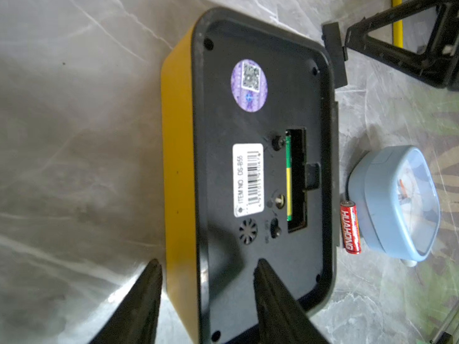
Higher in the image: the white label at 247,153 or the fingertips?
The white label at 247,153 is higher in the image.

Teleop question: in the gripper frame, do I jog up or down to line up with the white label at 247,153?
Move up.

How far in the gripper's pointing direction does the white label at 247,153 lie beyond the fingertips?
2.7cm.

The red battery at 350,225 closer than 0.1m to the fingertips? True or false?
false

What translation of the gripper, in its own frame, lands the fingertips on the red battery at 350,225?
You'd move 13.8cm to the right, 6.2cm down and 9.1cm forward.

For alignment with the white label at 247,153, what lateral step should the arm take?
My estimate is 1.9cm to the right.

